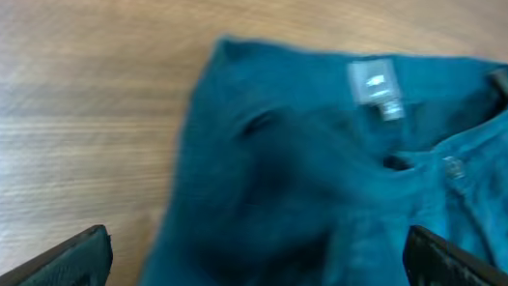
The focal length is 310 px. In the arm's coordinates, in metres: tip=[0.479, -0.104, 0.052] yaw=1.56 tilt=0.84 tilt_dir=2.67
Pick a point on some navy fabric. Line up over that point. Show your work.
Navy fabric: pixel (310, 179)
Where the gripper would land: (198, 232)
Gap right in the image ~ 0.064 m
Gap up in the image ~ 0.029 m
Image right, in the arm's axes = (cos(yaw), sin(yaw)) = (cos(1.56), sin(1.56)) = (0.011, 1.000)
Image up, in the arm's axes = (-sin(yaw), cos(yaw)) = (-1.000, 0.011)
Move = gap right * image right + gap up * image up = 0.064 * (0.011, 1.000) + 0.029 * (-1.000, 0.011) = (-0.028, 0.064) m
Target = tip + move = (0.479, -0.104) + (-0.028, 0.064) = (0.451, -0.040) m
Distance to move = sqrt((-0.028)**2 + 0.064**2) = 0.070 m
Lined up before the move (within 0.02 m)? 0.070 >= 0.02, so no
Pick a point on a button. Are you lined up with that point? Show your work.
Button: pixel (454, 163)
Where the gripper would land: (198, 232)
Gap right in the image ~ 0.201 m
Gap up in the image ~ 0.048 m
Image right, in the arm's axes = (cos(yaw), sin(yaw)) = (cos(1.56), sin(1.56)) = (0.011, 1.000)
Image up, in the arm's axes = (-sin(yaw), cos(yaw)) = (-1.000, 0.011)
Move = gap right * image right + gap up * image up = 0.201 * (0.011, 1.000) + 0.048 * (-1.000, 0.011) = (-0.046, 0.202) m
Target = tip + move = (0.479, -0.104) + (-0.046, 0.202) = (0.433, 0.098) m
Distance to move = sqrt((-0.046)**2 + 0.202**2) = 0.207 m
Lined up (within 0.02 m)? 0.207 >= 0.02, so no
